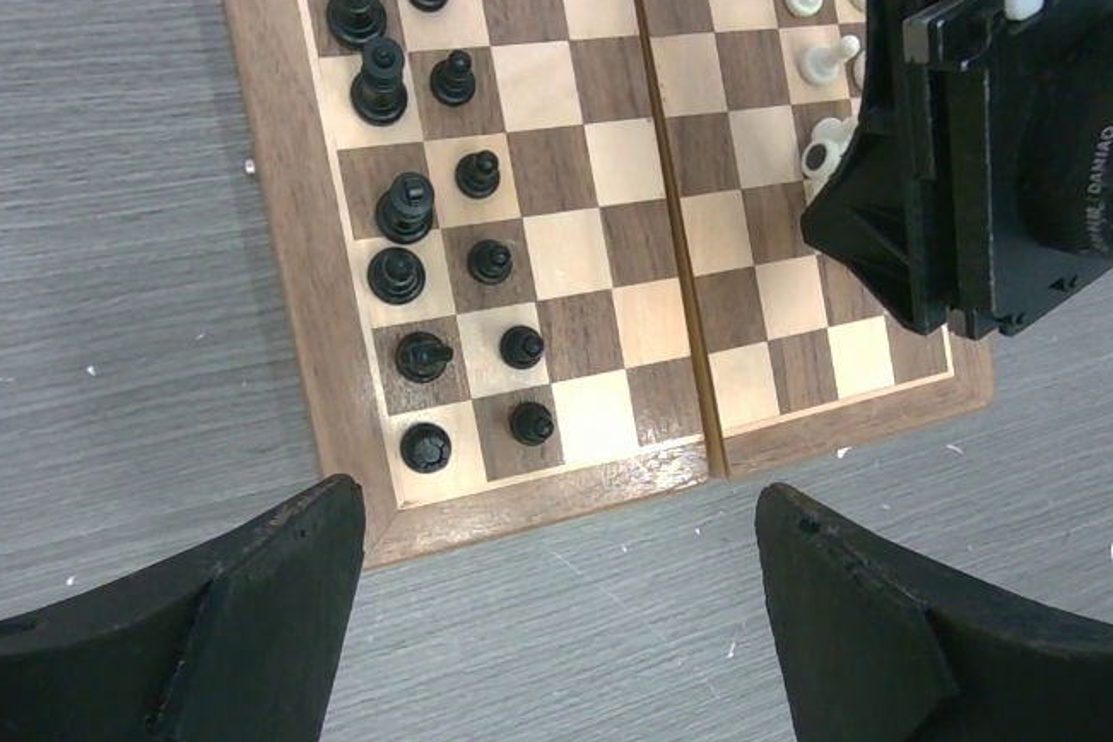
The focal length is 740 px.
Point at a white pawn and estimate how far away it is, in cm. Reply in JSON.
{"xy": [823, 60], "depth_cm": 29.6}
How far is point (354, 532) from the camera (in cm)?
14.5
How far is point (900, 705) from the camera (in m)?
0.084
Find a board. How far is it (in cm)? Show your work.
Pixel: (561, 108)
Edge pixels: (285, 283), (668, 213)
Size in the image = √((668 - 285)² + (283 - 213)²) = 389 px
Real size ≈ 14.2 cm
Distance from the camera = focal length × real size / size in the image = 740 × 14.2 / 389 = 27.0 cm
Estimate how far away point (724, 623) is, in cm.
32.9
